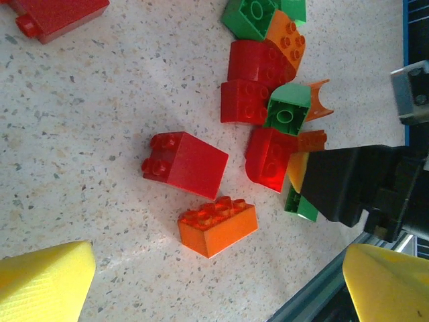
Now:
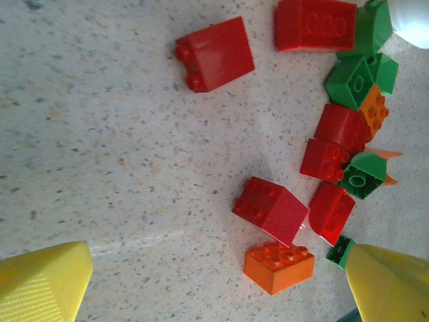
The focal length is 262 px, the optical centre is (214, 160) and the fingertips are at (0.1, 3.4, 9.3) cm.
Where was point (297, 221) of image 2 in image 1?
[214, 168]
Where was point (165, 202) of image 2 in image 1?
[43, 179]
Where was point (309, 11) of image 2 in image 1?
out of view
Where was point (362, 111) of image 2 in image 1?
[273, 42]
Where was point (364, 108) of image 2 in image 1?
[275, 38]
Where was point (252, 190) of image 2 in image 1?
[156, 146]
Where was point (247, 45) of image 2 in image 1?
out of view
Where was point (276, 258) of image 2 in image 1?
[207, 217]
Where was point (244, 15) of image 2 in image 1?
out of view
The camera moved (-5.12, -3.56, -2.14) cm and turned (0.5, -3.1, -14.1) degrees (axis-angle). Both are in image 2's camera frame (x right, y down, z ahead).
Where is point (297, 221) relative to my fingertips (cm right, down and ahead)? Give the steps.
Match in image 1: (214, 168)
Lens distortion: small
With the camera's turn undone = (214, 168) rotated by (-0.5, 3.1, 14.1) degrees = (226, 172)
Parallax in x = 226 - 297 = -71 px
Pixels from centre = 226 - 214 = 12 px
Depth = (focal length × move right - pixels from centre × move ahead) / parallax = (262 × (-5.12) - 12 × (-2.14)) / (-71) = (-1341.44 - (-25.68)) / (-71) = -1315.76 / (-71) = 18.5 cm
Right of the camera = (x - centre x) × depth / focal length = (297 - 214) × 18.5 / 262 = 5.9 cm
Down from the camera = (y - centre y) × depth / focal length = (221 - 160) × 18.5 / 262 = 4.3 cm
From the fingertips = (right, down, depth) - fingertips = (5.9, 4.3, 18.5) - (0.1, 3.4, 9.3) = (5.8, 0.9, 9.2) cm
Is that point where the fingertips would close? no
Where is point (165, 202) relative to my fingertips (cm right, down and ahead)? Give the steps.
Match in image 1: (43, 179)
Lens distortion: small
With the camera's turn undone = (43, 179) rotated by (-0.5, 3.1, 14.1) degrees = (63, 141)
Parallax in x = 63 - 165 = -102 px
Pixels from centre = 63 - 214 = -151 px
Depth = (focal length × move right - pixels from centre × move ahead) / parallax = (262 × (-5.12) - (-151) × (-2.14)) / (-102) = (-1341.44 - 323.14) / (-102) = -1664.58 / (-102) = 16.3 cm
Right of the camera = (x - centre x) × depth / focal length = (165 - 214) × 16.3 / 262 = -3.0 cm
Down from the camera = (y - centre y) × depth / focal length = (202 - 160) × 16.3 / 262 = 2.6 cm
From the fingertips = (right, down, depth) - fingertips = (-3.0, 2.6, 16.3) - (0.1, 3.4, 9.3) = (-3.1, -0.8, 7.0) cm
Is that point where the fingertips would close? no
